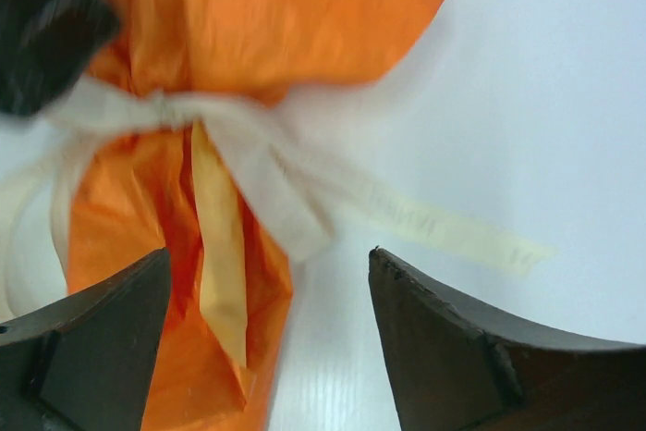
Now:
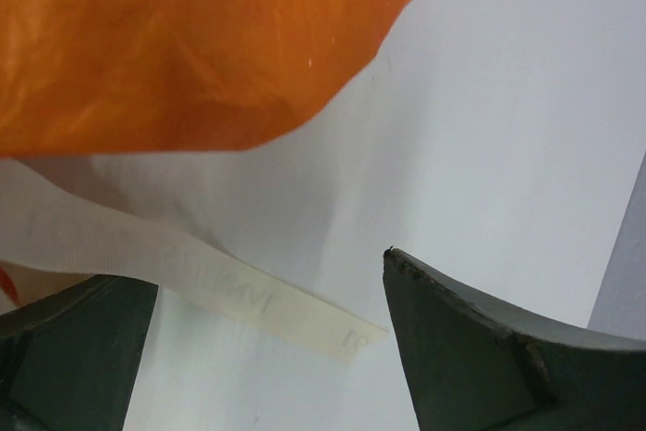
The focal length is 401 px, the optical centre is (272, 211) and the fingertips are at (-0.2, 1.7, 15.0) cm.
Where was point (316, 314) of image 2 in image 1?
[478, 233]
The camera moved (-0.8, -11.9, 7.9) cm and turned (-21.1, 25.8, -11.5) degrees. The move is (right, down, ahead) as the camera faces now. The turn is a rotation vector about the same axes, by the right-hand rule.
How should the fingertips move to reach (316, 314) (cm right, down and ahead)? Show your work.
In image 1: (478, 233)
Lens distortion: small
Without the rotation = (478, 233) rotated by (21.1, -25.8, 11.5) degrees = (291, 106)
Shift in y = 106 − 314 = -208 px
Pixels from centre = 106 − 211 = -105 px
Depth = (focal length × move down − pixels from centre × move ahead) ÷ shift = (401 × (-11.9) − (-105) × 7.9) ÷ (-208) = (-4771.9 − (-829.5)) ÷ (-208) = -3942.4 ÷ (-208) = 19.0 cm
Right of the camera = (x − centre x) × depth ÷ focal length = (316 − 272) × 19.0 ÷ 401 = 2.1 cm
Down from the camera = (y − centre y) × depth ÷ focal length = (314 − 211) × 19.0 ÷ 401 = 4.9 cm
From the fingertips = (right, down, depth) − fingertips = (2.1, 4.9, 19.0) − (-0.2, 1.7, 15.0) = (2.3, 3.2, 4.0) cm
Would closing now pinch that exact spot? no
